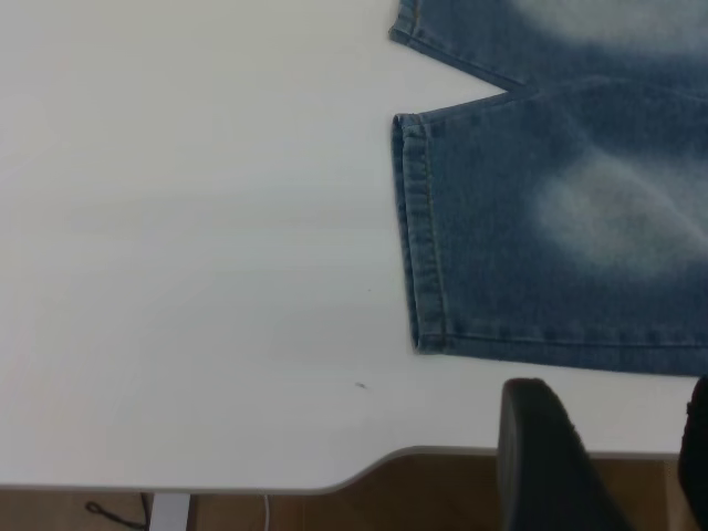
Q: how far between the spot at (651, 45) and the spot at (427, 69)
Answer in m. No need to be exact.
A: 0.18 m
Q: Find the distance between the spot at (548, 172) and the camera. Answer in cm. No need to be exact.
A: 49 cm
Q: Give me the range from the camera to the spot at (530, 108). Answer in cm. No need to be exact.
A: 51 cm
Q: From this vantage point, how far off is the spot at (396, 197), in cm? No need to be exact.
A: 48 cm
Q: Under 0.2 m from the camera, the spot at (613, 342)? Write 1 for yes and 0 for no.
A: 0
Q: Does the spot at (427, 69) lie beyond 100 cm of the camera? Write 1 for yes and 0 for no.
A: 0
